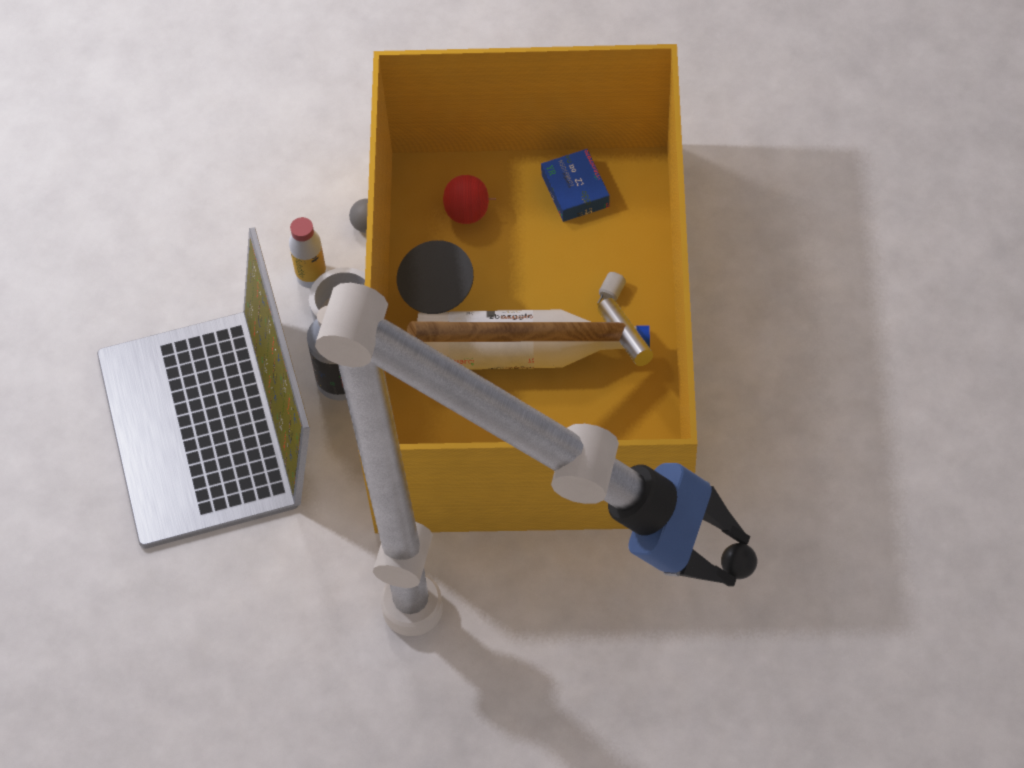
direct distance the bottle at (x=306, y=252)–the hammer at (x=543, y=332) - 1.2 feet
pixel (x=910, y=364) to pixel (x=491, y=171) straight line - 2.1 feet
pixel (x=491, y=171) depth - 10.1 feet
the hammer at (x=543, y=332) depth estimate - 9.1 feet
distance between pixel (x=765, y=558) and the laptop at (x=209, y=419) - 2.4 feet
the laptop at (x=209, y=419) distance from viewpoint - 9.4 feet
